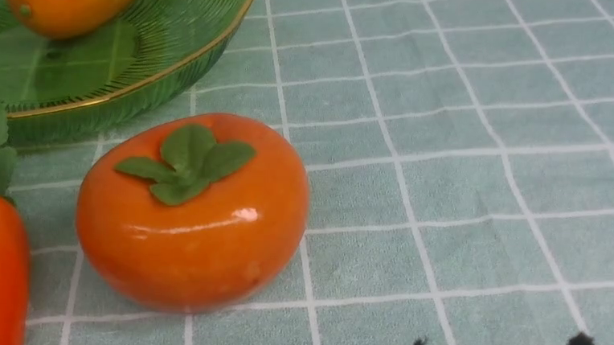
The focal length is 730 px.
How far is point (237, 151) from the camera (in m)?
0.26
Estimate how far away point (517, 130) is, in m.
0.35
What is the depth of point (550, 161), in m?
0.33
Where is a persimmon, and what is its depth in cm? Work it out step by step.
Pixel: (194, 197)
Opposite edges: (83, 249), (307, 179)
Size in the image = sqrt((307 - 83)^2 + (249 - 179)^2) = 235 px
Real size ≈ 8.7 cm
Distance = focal length * real size / size in the image = 730 * 8.7 / 235 = 27.0 cm
